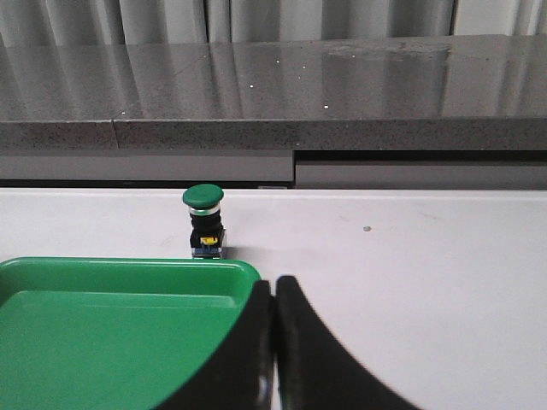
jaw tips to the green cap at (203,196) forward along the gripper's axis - 26.7 centimetres
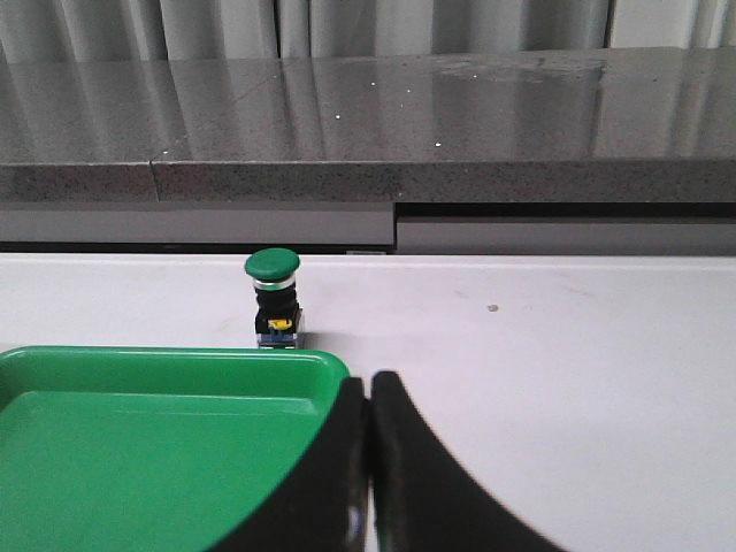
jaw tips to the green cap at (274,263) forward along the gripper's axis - 26.7 centimetres
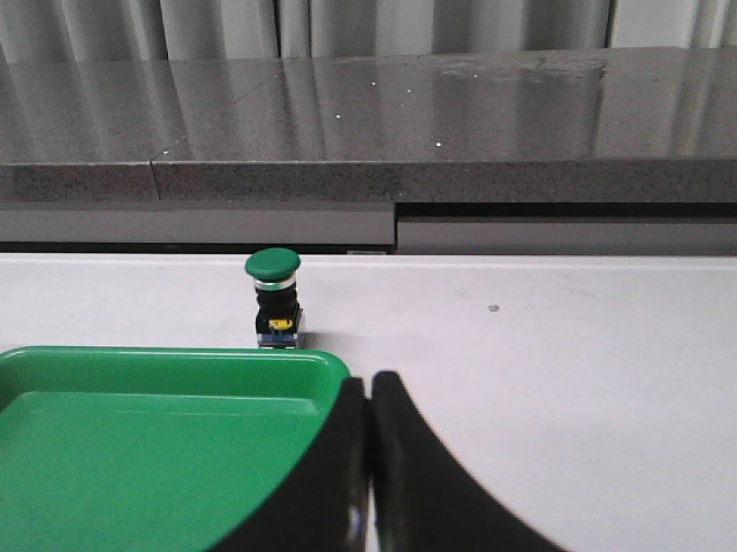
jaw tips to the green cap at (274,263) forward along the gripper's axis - 26.7 centimetres
